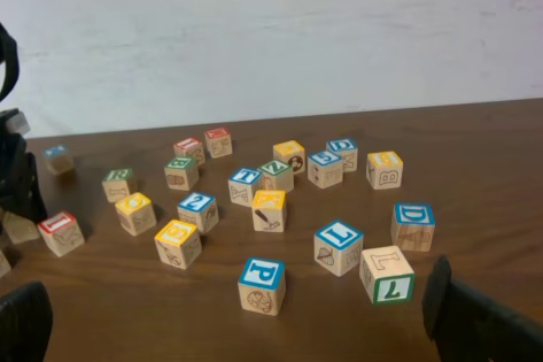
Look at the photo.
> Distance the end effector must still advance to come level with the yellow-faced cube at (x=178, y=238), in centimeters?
21.2 cm
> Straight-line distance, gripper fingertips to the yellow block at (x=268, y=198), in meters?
0.277 m
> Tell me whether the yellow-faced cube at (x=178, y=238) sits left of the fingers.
yes
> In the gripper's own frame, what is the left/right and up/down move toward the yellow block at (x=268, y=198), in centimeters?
right by 3.1 cm / down by 9.9 cm
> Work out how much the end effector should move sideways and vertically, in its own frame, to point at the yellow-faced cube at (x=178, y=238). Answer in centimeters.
left by 5.2 cm / down by 11.6 cm
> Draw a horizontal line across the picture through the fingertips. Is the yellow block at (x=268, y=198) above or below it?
above
